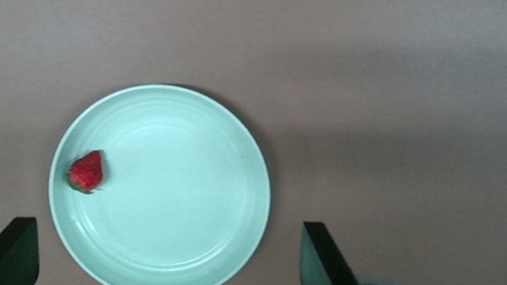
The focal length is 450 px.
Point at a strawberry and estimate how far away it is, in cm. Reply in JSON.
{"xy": [85, 171], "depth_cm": 39.8}
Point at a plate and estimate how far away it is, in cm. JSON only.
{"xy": [173, 223], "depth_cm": 42.1}
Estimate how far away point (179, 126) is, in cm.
41.5
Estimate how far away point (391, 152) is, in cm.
40.8
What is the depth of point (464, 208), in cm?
40.7
